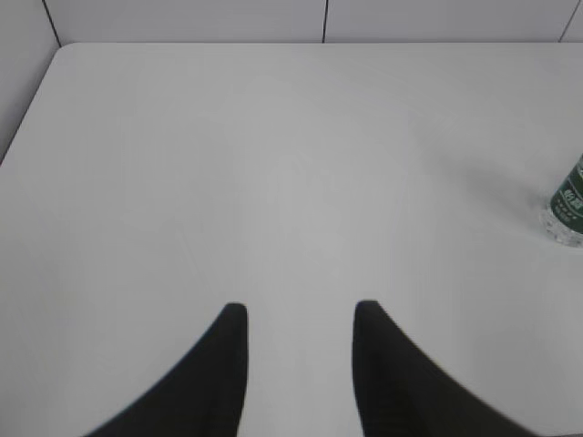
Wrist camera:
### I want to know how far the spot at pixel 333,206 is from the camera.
17.3 in

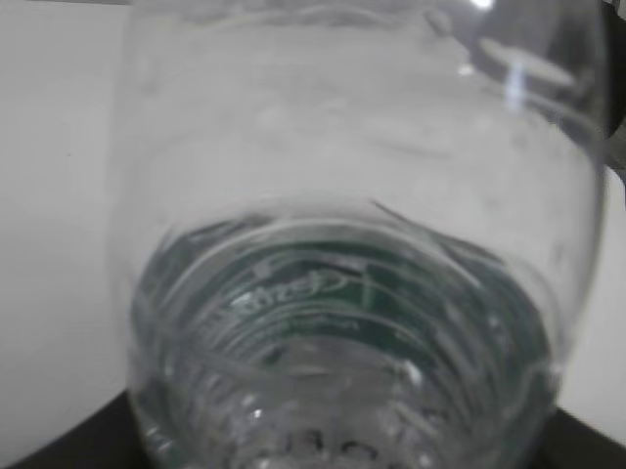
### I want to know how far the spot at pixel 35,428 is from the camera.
5.9 in

